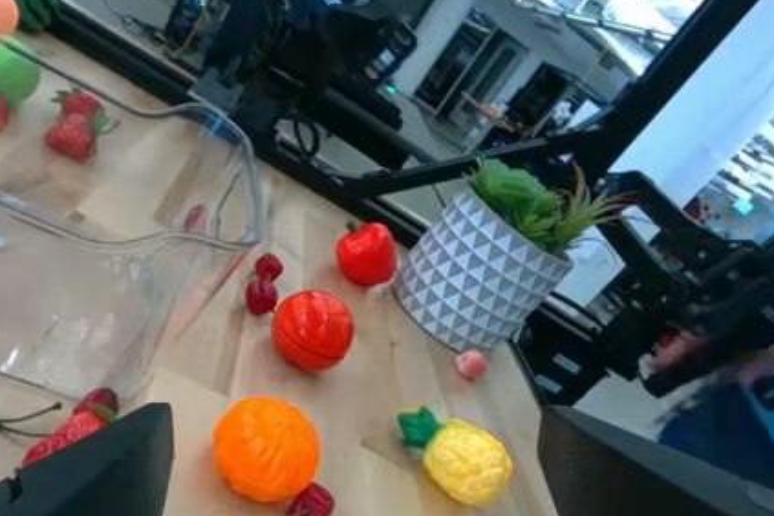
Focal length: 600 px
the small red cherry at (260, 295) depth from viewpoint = 34.2 cm
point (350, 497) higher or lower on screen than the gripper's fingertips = lower
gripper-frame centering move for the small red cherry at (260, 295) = left 3.7 cm / down 4.4 cm
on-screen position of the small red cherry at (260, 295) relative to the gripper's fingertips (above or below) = above
